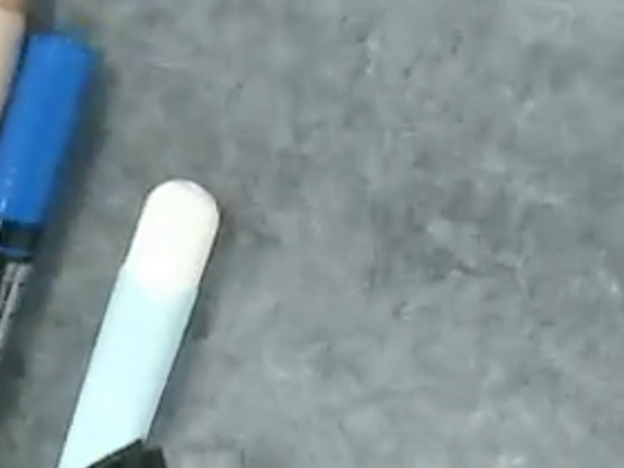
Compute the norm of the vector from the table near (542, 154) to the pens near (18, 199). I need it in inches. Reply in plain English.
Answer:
approx 2.9 inches
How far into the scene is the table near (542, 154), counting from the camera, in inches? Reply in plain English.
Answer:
Roughly 5.8 inches.
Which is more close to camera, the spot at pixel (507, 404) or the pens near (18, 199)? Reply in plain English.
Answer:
The pens near (18, 199) is in front.
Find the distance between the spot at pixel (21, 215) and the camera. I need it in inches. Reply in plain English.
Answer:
5.5 inches, roughly.
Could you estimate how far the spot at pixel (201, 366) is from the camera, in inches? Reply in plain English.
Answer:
The spot at pixel (201, 366) sits about 6.2 inches away.
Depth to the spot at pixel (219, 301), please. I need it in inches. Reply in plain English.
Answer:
Somewhere near 6.1 inches.
